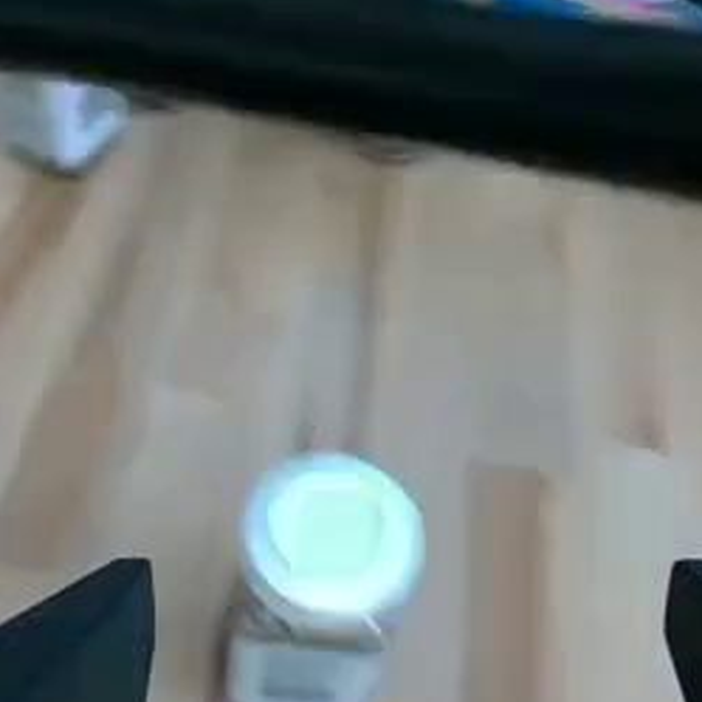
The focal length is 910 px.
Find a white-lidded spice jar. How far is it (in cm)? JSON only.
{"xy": [334, 531], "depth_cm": 23.2}
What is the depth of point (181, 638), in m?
0.32
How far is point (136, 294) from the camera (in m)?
0.40
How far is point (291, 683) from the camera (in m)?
0.28
